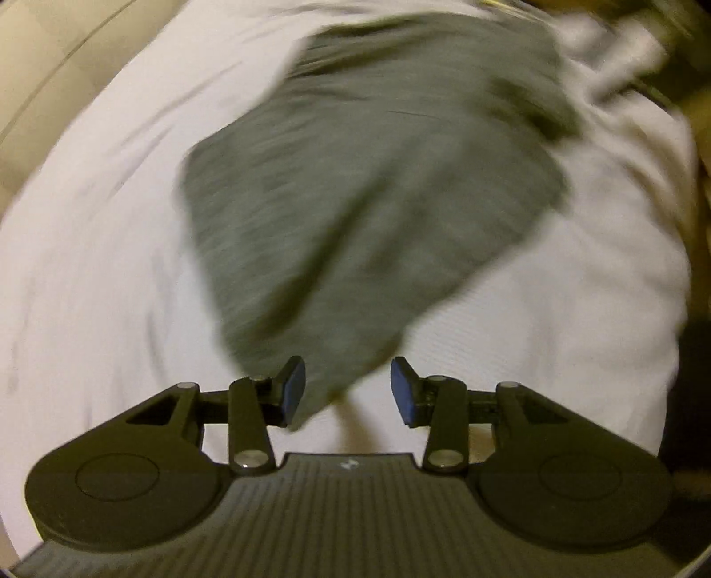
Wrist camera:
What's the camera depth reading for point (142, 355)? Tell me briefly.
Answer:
Looks like 8.9 inches.
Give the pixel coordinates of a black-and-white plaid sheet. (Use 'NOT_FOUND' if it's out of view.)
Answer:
NOT_FOUND
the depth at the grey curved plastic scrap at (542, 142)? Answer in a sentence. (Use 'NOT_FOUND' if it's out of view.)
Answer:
NOT_FOUND
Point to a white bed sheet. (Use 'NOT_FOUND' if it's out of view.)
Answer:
(89, 267)
